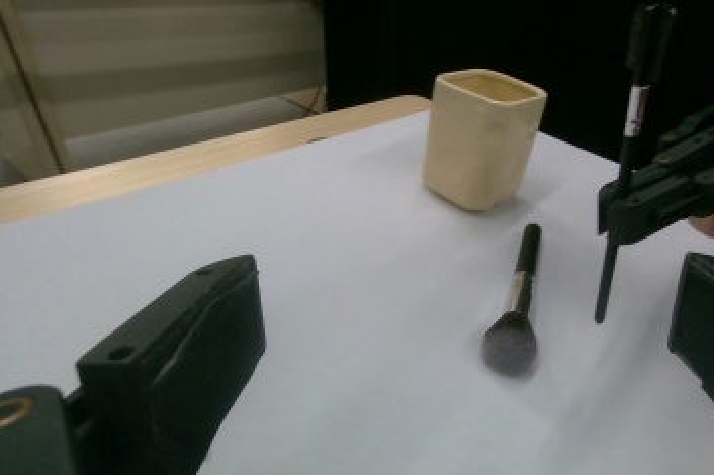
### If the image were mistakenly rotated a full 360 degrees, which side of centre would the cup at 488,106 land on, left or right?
right

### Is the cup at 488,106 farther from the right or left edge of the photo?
left

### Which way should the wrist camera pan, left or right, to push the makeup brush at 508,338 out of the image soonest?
left

